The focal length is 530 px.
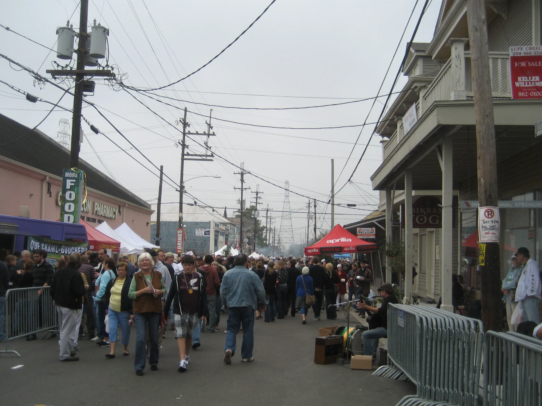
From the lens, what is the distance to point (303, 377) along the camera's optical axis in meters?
7.94

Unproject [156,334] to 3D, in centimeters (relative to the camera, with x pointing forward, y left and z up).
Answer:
(808, 176, -203)

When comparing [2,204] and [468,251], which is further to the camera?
[2,204]

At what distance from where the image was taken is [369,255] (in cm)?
3639

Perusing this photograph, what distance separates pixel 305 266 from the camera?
16.3 metres

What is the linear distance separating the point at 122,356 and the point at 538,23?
451 inches

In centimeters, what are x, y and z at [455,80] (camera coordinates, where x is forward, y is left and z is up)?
(980, -341, 226)

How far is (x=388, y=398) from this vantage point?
22.1ft

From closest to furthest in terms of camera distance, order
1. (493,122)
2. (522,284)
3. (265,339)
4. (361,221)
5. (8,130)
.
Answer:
1. (493,122)
2. (522,284)
3. (265,339)
4. (8,130)
5. (361,221)

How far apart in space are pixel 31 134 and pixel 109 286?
21911 mm

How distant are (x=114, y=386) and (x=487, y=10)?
43.0ft

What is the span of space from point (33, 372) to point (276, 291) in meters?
9.11

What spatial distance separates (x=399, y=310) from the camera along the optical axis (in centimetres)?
767

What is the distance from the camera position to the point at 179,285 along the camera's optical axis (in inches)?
341

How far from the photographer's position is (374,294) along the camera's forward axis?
20.5 meters

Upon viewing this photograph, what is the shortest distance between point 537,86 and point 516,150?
9.61 feet

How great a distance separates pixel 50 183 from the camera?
79.6 feet

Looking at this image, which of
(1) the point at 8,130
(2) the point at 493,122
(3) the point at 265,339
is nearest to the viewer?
(2) the point at 493,122

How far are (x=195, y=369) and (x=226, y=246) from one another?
92.9 feet

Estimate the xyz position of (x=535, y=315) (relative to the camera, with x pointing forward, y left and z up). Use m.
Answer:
(8.77, -4.39, -1.87)

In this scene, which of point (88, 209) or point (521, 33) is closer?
point (521, 33)

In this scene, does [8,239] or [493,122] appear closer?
[493,122]

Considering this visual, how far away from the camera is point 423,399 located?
6131 mm
